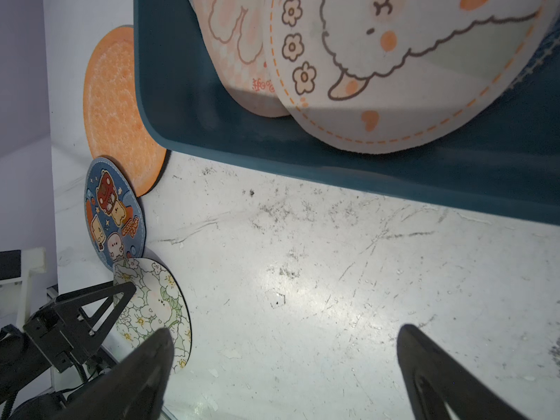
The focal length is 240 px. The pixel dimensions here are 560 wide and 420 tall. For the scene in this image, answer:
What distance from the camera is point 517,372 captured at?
16.3 cm

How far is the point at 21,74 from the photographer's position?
44.0 centimetres

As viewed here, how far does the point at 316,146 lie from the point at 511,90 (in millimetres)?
128

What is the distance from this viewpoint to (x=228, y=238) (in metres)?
0.279

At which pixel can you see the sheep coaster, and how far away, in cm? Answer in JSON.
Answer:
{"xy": [387, 91], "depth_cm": 16.2}

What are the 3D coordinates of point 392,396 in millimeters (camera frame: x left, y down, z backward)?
(-99, 152, -207)

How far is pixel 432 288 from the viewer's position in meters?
0.182

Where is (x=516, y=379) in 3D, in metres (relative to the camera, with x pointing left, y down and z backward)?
(-0.165, 0.110, -0.163)

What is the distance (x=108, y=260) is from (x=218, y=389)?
276 mm

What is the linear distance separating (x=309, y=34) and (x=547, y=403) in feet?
0.960

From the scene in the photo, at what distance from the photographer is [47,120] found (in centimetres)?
48.3

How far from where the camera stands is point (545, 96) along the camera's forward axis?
5.43 inches

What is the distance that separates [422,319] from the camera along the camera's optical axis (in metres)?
0.188

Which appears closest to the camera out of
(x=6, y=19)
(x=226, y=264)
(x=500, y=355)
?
(x=500, y=355)

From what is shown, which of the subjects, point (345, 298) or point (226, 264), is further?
point (226, 264)

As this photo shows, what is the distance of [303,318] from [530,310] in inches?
6.75

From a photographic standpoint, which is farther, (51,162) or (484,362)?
(51,162)

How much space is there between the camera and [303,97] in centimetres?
18.7
